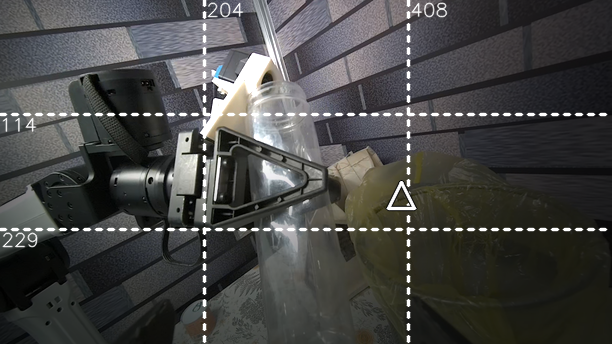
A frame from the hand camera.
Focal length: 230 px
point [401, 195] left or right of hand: right
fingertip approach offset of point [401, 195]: 29cm
